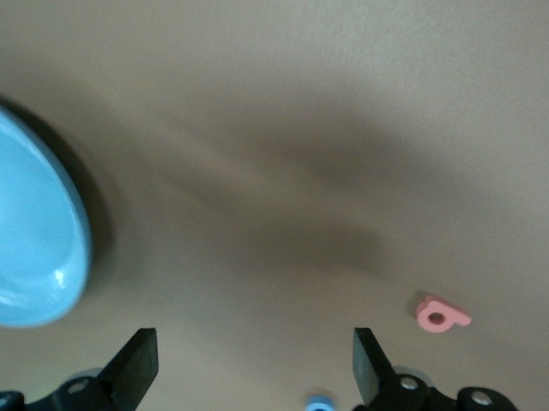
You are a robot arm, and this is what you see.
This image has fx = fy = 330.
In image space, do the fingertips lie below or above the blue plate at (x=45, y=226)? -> The fingertips appear below the blue plate at (x=45, y=226) in the photo.
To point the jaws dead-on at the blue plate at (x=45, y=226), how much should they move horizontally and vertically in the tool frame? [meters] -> Shift 0.173 meters to the left and 0.040 meters up.
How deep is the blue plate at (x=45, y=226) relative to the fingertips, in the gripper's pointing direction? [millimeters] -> Around 99 millimeters to go.
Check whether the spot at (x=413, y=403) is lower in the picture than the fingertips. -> Yes.
